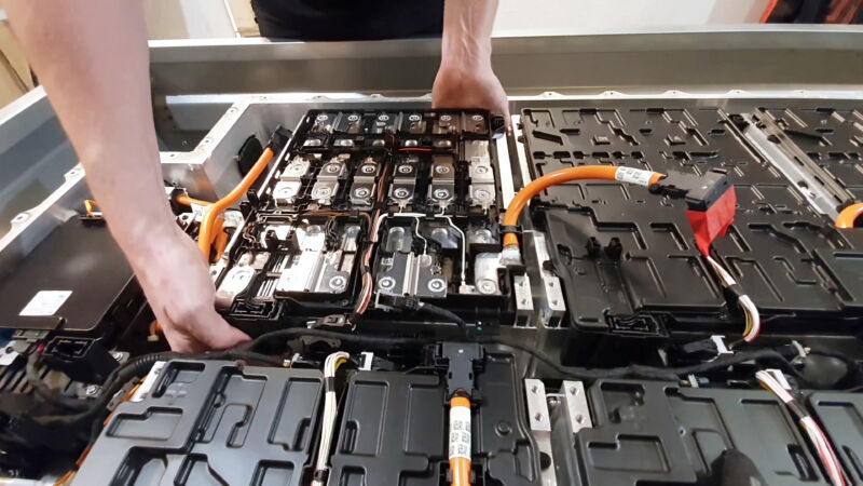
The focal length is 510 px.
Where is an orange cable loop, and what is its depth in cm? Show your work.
Location: (555, 180)
Endpoints: (505, 213), (662, 174)
Span in the image = √((662 - 505)² + (213 - 174)²) = 162 px
True span ≈ 18.4 cm
Distance from the camera = focal length · true span / span in the image = 510 · 18.4 / 162 = 57.9 cm
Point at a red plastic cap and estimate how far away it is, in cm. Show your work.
Location: (713, 220)
Endpoints: (696, 243), (734, 188)
Span in the image = √((734 - 696)² + (243 - 188)²) = 67 px
True span ≈ 6.6 cm
Distance from the camera = focal length · true span / span in the image = 510 · 6.6 / 67 = 50.2 cm
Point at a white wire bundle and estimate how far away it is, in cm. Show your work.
Location: (740, 301)
Endpoints: (709, 256), (757, 336)
Span in the image = √((757 - 709)² + (336 - 256)²) = 93 px
True span ≈ 8.6 cm
Distance from the camera = focal length · true span / span in the image = 510 · 8.6 / 93 = 47.2 cm
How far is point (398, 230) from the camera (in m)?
0.59
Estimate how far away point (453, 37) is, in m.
0.75
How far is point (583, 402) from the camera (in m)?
0.42
